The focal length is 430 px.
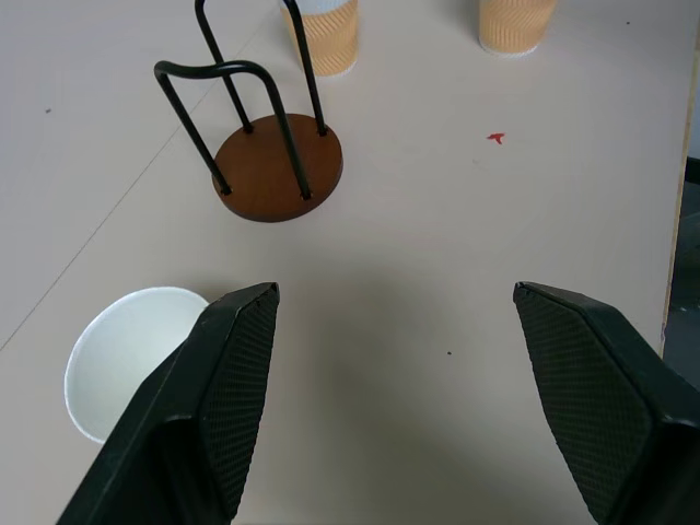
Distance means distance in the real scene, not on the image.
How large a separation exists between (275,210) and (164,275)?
0.322 ft

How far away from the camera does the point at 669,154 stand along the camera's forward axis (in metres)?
0.310

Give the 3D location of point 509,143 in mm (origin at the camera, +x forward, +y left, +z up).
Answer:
(330, -122, 93)

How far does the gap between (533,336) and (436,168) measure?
0.250m

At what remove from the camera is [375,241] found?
1.015 ft

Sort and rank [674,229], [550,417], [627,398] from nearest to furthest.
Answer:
1. [627,398]
2. [550,417]
3. [674,229]

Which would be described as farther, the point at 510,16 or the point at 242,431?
the point at 510,16

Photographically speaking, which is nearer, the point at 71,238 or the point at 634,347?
the point at 634,347

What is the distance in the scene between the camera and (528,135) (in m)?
0.331

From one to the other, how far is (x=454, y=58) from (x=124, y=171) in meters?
0.310

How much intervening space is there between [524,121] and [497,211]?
0.088 metres

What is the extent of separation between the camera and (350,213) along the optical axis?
1.061 ft

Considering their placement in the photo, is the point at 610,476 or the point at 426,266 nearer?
the point at 610,476

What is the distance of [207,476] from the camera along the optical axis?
0.209 ft

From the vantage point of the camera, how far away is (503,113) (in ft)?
1.132

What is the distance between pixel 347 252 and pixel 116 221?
0.662 ft

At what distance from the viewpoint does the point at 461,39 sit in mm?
389

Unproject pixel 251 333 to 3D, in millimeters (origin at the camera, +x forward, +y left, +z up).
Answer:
(83, 19, -13)

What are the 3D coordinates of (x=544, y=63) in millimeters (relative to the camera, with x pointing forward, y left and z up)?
(363, -165, 171)

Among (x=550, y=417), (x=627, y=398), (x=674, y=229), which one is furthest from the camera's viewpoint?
(x=674, y=229)

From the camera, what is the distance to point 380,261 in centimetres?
30.0

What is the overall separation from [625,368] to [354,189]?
0.281 m

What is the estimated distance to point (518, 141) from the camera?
33.0 centimetres
